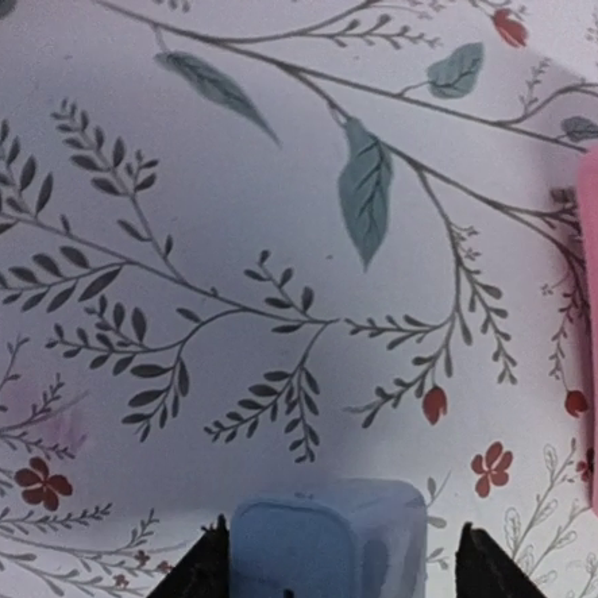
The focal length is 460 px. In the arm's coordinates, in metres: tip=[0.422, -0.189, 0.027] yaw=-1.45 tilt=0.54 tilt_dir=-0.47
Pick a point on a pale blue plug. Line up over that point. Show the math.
Pale blue plug: pixel (323, 574)
Spot straight below the gripper: (346, 550)
Error right in the picture ≈ -0.010 m
Error up in the picture ≈ 0.003 m
Picture right, in the arm's axes = (cos(yaw), sin(yaw)) = (cos(-1.45), sin(-1.45)) = (0.121, -0.993)
Picture up, in the arm's axes = (-sin(yaw), cos(yaw)) = (0.993, 0.121)
Move = error right · picture right + error up · picture up = -0.010 · (0.121, -0.993) + 0.003 · (0.993, 0.121) = (0.002, 0.010) m
Target = tip + move = (0.422, -0.189) + (0.002, 0.010) = (0.424, -0.179) m
Distance to move = √(0.002² + 0.010²) = 0.010 m
Lined up already (within 0.02 m)? 0.010 < 0.02, so yes
